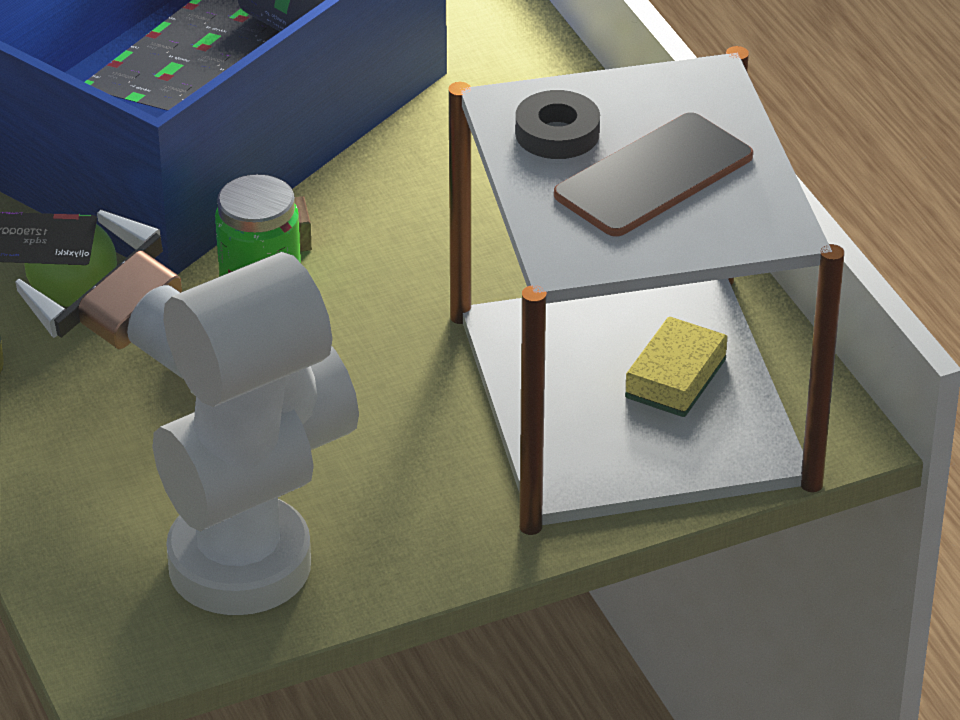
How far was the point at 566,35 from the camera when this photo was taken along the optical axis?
3.25 m

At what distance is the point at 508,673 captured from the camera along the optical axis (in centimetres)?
358.2

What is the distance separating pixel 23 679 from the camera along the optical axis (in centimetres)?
357.5

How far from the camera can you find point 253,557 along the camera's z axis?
8.656ft

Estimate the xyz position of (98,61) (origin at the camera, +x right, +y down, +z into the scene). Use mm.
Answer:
(-370, -290, 3217)

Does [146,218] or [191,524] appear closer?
[191,524]

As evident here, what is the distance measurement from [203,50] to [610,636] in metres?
0.86

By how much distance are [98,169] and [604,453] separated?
0.54m

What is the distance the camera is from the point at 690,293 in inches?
115.51

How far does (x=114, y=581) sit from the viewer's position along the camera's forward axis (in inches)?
105.35

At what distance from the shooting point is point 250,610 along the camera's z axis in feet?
8.66

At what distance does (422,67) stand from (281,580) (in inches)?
27.81

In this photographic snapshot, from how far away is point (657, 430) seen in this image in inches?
110.08

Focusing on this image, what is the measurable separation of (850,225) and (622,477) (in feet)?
4.88

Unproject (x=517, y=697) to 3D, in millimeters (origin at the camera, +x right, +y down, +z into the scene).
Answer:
(40, 362, 3555)

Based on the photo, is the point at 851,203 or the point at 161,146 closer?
the point at 161,146

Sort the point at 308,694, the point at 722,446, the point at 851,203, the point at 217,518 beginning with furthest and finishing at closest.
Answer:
the point at 851,203 > the point at 308,694 > the point at 722,446 > the point at 217,518
